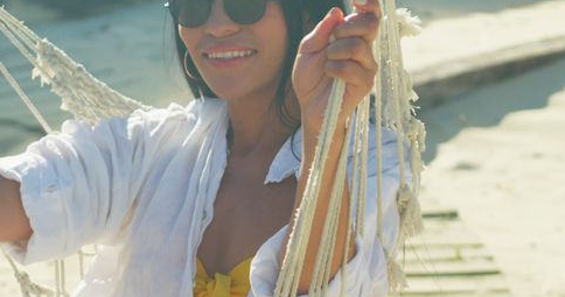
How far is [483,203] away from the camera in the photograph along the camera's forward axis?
3.62 meters

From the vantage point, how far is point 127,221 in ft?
6.02

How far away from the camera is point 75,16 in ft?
21.1

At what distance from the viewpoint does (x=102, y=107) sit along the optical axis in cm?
198

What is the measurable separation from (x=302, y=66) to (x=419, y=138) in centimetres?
30

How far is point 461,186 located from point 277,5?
2105mm

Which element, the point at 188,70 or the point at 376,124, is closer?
the point at 376,124

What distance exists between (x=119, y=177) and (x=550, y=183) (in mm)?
2158

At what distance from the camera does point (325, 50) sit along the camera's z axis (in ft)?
4.71

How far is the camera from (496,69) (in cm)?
455

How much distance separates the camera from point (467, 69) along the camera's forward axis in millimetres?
4465

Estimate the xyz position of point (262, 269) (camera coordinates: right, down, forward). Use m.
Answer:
(-0.02, 0.14, 1.55)

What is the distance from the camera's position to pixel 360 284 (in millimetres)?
1564

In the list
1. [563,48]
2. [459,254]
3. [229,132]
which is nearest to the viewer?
[229,132]

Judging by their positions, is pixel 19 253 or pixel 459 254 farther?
pixel 459 254

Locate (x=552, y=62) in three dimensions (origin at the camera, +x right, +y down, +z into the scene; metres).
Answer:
(0.99, -0.32, 4.70)

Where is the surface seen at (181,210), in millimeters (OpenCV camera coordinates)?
(-136, 84, 1779)

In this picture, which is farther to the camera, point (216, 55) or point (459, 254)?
point (459, 254)

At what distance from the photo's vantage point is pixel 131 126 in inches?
73.5

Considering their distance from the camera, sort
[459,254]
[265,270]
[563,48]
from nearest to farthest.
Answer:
[265,270]
[459,254]
[563,48]

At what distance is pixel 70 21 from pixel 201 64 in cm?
473

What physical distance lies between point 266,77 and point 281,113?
0.06 m

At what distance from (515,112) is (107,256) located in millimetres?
2677
